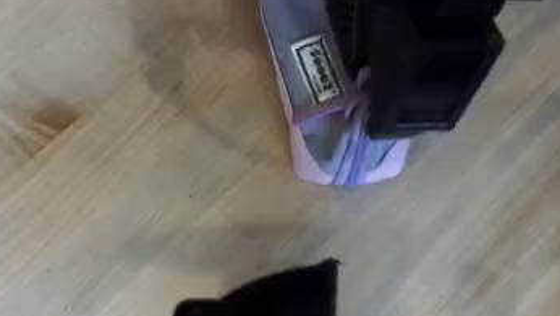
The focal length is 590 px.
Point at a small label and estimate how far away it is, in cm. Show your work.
Position in the image: (309, 51)
Edge pixels: (306, 40), (330, 100)
Size in the image = sqrt((330 - 306)^2 + (100 - 40)^2) = 65 px
Actual size: about 3.6 cm
Distance = focal length * actual size / size in the image = 590 * 3.6 / 65 = 32.7 cm
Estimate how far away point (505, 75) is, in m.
0.397
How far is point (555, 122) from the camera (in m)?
0.402
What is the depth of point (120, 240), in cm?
35.3
